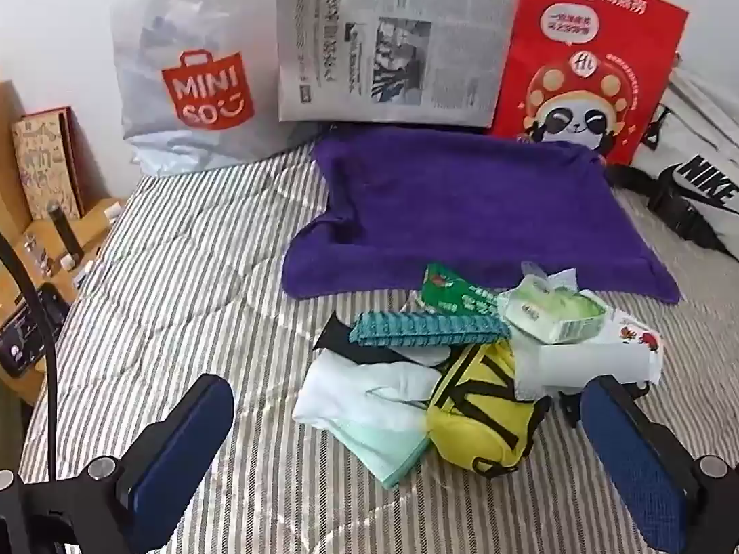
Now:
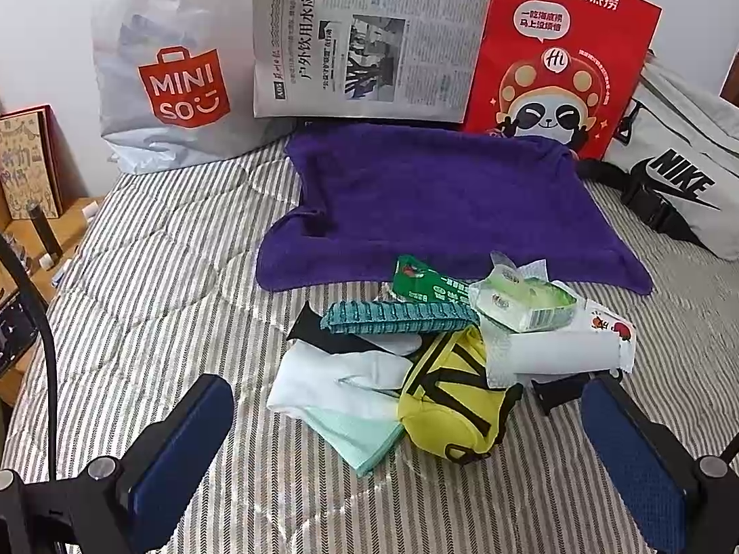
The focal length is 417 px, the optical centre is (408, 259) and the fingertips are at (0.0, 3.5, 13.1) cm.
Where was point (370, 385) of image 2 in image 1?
[398, 396]
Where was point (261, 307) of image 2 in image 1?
[286, 315]
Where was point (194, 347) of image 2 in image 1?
[218, 355]
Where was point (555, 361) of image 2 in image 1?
[584, 372]
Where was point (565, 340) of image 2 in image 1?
[594, 351]
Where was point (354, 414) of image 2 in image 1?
[381, 426]
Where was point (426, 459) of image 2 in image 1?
[452, 472]
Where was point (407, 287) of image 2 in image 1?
[436, 296]
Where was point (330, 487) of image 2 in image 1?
[355, 499]
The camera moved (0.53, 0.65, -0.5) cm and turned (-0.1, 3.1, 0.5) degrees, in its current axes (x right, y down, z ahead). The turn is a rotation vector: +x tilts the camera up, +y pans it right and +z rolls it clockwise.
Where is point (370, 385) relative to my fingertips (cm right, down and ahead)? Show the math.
Match in image 1: (398, 396)
Lens distortion: too large to triangulate
Estimated depth ≈ 27.2 cm
Right of the camera ≈ -2.5 cm
Down from the camera ≈ 8.5 cm
Offset = (right, down, depth) − fingertips = (-2.5, 8.5, 27.2) − (0.0, 3.5, 13.1) = (-2.5, 5.0, 14.1) cm
Between the fingers? no
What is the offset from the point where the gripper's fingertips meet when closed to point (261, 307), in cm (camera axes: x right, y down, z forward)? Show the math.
Match in image 1: (286, 315)
Lens distortion: small
Corrected for the turn = (286, 315) rotated by (0.1, -3.1, -0.5) degrees = (262, 316)
Shift in y = 316 − 307 = 9 px, too small to triangulate
Estimated depth ≈ 33.5 cm
Right of the camera ≈ -12.4 cm
Down from the camera ≈ 4.1 cm
Offset = (right, down, depth) − fingertips = (-12.4, 4.1, 33.5) − (0.0, 3.5, 13.1) = (-12.4, 0.6, 20.4) cm
Between the fingers? no
